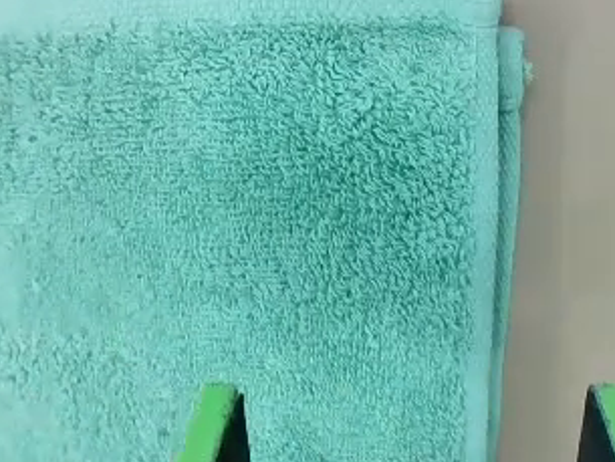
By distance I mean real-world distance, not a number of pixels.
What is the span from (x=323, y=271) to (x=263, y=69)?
0.052 metres

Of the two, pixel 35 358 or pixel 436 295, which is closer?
pixel 436 295

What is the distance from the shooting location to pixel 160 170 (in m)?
0.185

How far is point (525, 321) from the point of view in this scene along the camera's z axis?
175mm

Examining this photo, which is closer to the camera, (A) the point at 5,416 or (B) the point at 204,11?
(B) the point at 204,11

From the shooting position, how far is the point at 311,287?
0.183 m

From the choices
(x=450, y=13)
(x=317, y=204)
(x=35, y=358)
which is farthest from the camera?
(x=35, y=358)

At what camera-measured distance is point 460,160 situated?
0.167 metres

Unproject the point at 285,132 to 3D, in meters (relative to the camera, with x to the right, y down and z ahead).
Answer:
(-0.006, -0.024, 0.175)

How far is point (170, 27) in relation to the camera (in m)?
0.177

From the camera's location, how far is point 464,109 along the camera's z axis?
0.535ft

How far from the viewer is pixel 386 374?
0.185 metres

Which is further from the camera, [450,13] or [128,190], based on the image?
[128,190]

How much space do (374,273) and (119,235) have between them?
0.069m

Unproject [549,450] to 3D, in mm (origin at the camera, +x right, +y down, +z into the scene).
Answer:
(64, 60, 183)

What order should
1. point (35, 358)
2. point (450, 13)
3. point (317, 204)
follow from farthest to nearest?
point (35, 358) > point (317, 204) > point (450, 13)

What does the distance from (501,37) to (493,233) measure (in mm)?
46

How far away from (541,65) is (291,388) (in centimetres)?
10.4

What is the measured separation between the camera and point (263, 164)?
0.585ft

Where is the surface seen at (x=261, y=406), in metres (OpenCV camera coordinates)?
(-0.013, 0.047, 0.195)

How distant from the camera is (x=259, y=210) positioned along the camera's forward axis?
0.595 feet
